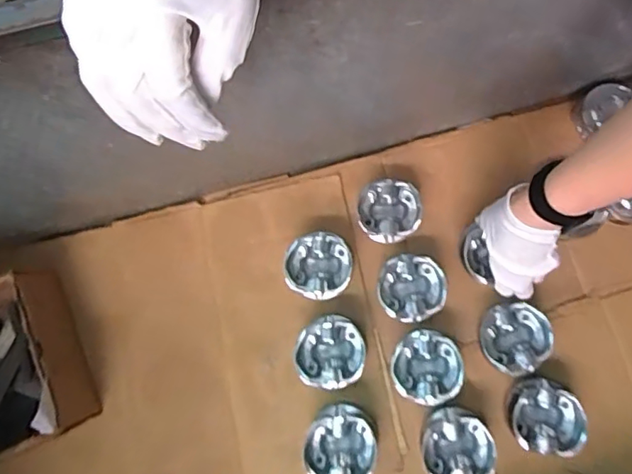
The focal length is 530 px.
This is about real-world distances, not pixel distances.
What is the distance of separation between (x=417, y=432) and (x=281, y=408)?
172 millimetres

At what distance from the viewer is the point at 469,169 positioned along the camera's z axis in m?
0.727

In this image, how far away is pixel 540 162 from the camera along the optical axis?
0.701 metres

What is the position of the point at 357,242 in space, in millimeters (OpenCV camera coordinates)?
(59, 3, 727)

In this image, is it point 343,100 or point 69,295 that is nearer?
point 343,100

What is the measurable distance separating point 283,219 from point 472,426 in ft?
1.145

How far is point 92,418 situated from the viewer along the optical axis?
72.8 centimetres

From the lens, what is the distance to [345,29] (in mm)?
374

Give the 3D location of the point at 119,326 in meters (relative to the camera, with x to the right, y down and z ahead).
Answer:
(-0.246, 0.107, 0.744)

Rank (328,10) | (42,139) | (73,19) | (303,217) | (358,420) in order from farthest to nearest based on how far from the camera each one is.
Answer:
(303,217) → (358,420) → (42,139) → (328,10) → (73,19)

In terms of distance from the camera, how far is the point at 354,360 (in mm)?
692

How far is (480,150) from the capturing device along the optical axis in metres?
0.724

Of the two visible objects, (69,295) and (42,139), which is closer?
(42,139)

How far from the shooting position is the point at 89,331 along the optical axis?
74.1 cm

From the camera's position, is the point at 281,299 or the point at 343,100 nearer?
the point at 343,100

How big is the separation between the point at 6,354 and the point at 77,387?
91 mm

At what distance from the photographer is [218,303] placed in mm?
743

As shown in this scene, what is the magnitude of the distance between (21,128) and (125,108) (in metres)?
0.172

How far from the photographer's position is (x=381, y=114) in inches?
22.96

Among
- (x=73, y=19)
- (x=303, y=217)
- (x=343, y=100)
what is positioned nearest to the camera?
(x=73, y=19)

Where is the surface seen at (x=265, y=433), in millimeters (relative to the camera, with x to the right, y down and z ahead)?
(-57, 237, 726)

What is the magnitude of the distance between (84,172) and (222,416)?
357 mm

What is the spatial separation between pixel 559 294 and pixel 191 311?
1.597 ft
